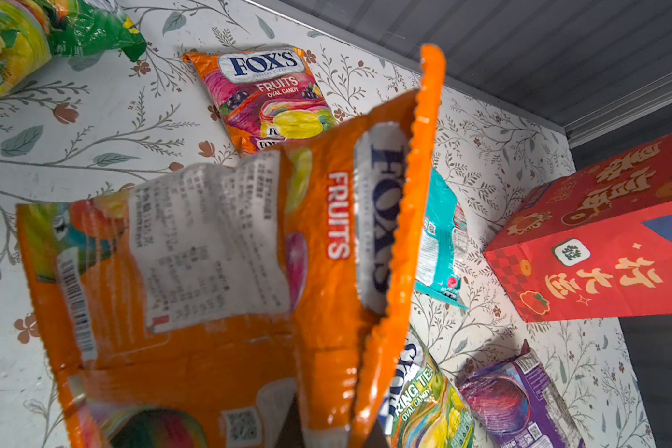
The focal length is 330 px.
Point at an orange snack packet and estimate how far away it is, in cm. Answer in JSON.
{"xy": [221, 288], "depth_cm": 9.8}
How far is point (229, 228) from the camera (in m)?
0.096
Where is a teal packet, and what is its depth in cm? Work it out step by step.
Position in the image: (443, 244)
Endpoints: (440, 300), (444, 179)
Apparent size = √((444 - 440)² + (300 - 179)²) = 121 px
Actual size ≈ 13.0 cm
Distance = focal length × actual size / apparent size = 330 × 13.0 / 121 = 35.5 cm
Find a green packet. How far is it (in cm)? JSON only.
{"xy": [427, 421], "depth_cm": 29.6}
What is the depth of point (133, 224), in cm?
9.9
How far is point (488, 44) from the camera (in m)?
0.509
